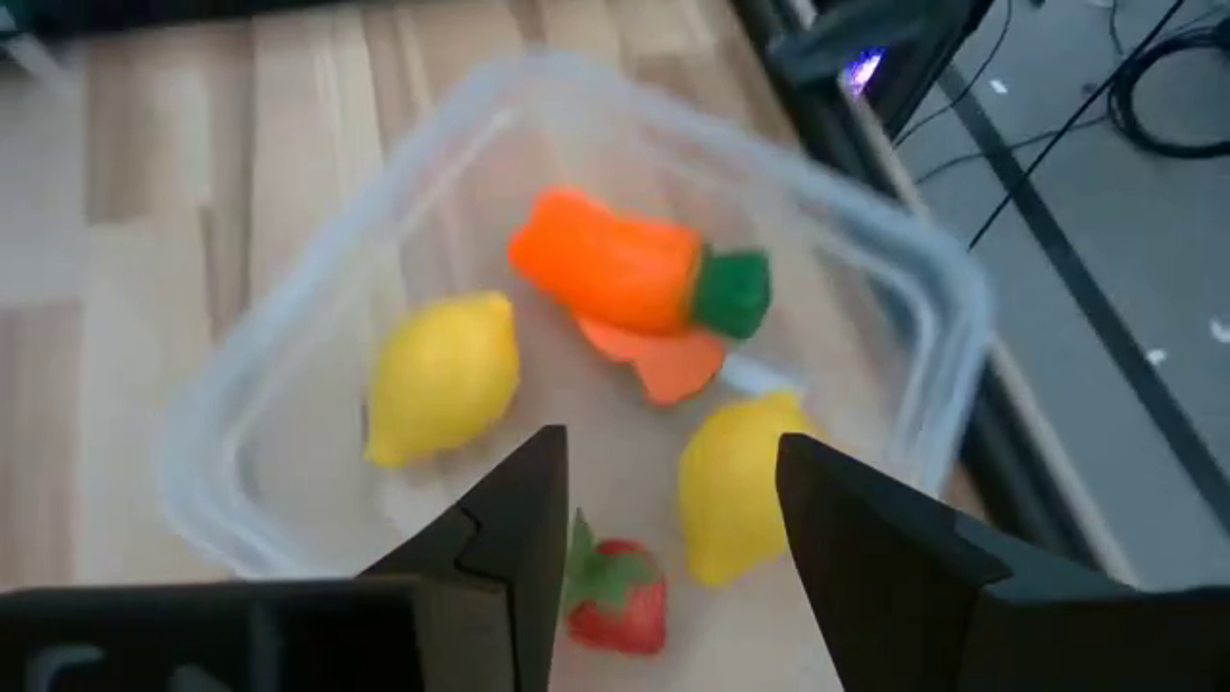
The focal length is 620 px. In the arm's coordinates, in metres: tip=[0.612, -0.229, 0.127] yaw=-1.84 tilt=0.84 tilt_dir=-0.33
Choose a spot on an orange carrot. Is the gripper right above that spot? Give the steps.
Orange carrot: pixel (619, 270)
Spot straight below the gripper: (626, 542)
Offset right in the picture: about -0.003 m
Offset up in the picture: about 0.084 m
Picture right, in the arm's axes = (cos(yaw), sin(yaw)) = (cos(-1.84), sin(-1.84)) = (-0.266, -0.964)
Picture up, in the arm's axes = (-sin(yaw), cos(yaw)) = (0.964, -0.266)
Move = offset right * picture right + offset up * picture up = -0.003 * (-0.266, -0.964) + 0.084 * (0.964, -0.266) = (0.082, -0.019) m
Target = tip + move = (0.612, -0.229) + (0.082, -0.019) = (0.694, -0.248) m
Length of the move = sqrt(0.082^2 + (-0.019)^2) = 0.084 m
Lined up (within 0.02 m)? 0.084 >= 0.02, so no
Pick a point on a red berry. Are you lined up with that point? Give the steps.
Red berry: pixel (619, 591)
Spot straight below the gripper: (626, 542)
Offset right in the picture: about -0.002 m
Offset up in the picture: about -0.014 m
Picture right, in the arm's axes = (cos(yaw), sin(yaw)) = (cos(-1.84), sin(-1.84)) = (-0.266, -0.964)
Picture up, in the arm's axes = (-sin(yaw), cos(yaw)) = (0.964, -0.266)
Move = offset right * picture right + offset up * picture up = -0.002 * (-0.266, -0.964) + (-0.014) * (0.964, -0.266) = (-0.013, 0.006) m
Target = tip + move = (0.612, -0.229) + (-0.013, 0.006) = (0.599, -0.223) m
Length of the move = sqrt((-0.013)^2 + 0.006^2) = 0.014 m
Lined up (within 0.02 m)? 0.014 < 0.02, so yes
